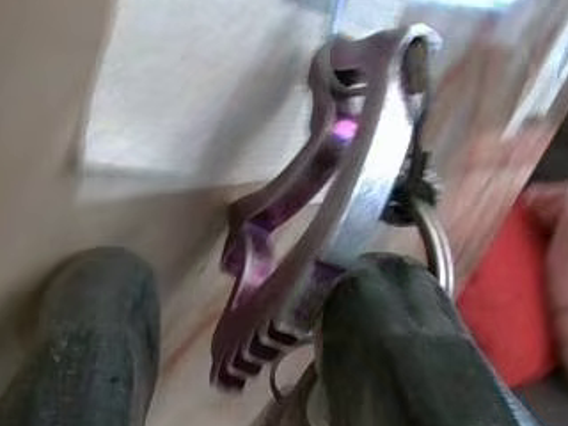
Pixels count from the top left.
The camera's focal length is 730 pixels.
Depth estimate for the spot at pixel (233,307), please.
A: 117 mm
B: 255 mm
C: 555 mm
A

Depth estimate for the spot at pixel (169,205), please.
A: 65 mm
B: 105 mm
B

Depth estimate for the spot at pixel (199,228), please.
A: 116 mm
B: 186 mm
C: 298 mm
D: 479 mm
A

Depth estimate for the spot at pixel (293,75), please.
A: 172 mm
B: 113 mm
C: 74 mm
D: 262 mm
B

